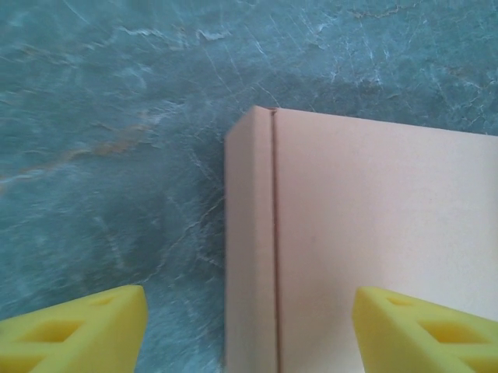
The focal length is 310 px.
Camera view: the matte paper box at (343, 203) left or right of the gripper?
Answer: right
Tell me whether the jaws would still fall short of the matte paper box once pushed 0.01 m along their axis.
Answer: yep
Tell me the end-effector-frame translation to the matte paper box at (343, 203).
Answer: right by 0.033 m, up by 0.021 m, forward by 0.024 m
